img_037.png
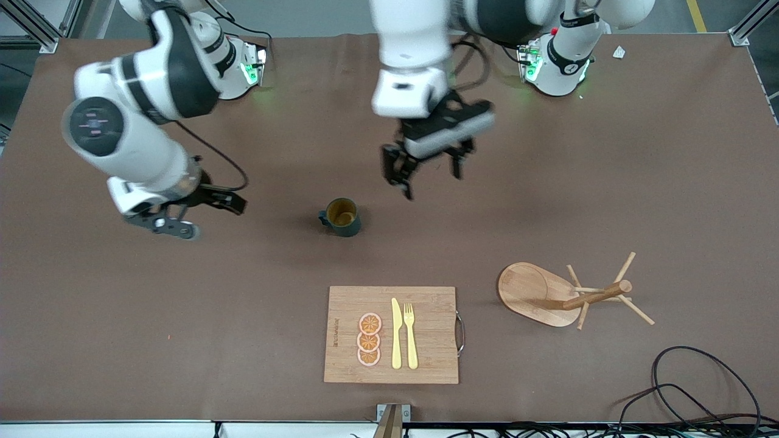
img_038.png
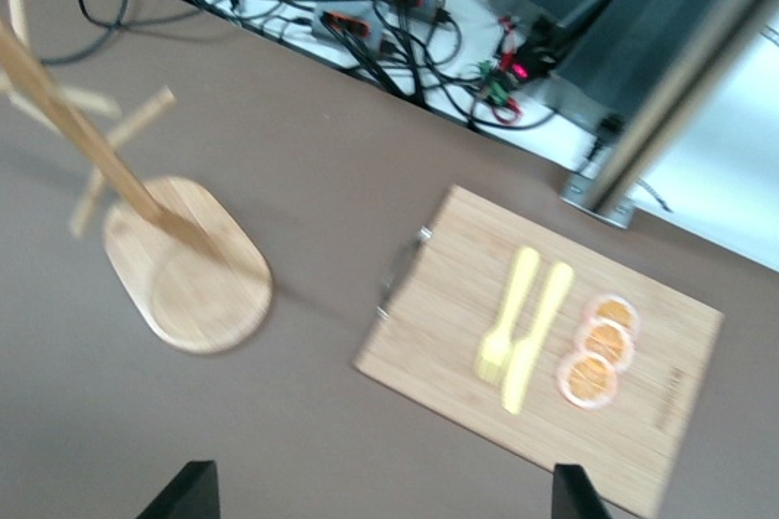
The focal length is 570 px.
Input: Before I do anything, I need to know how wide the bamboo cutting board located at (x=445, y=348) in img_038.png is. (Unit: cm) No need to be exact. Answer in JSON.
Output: {"value_cm": 33}
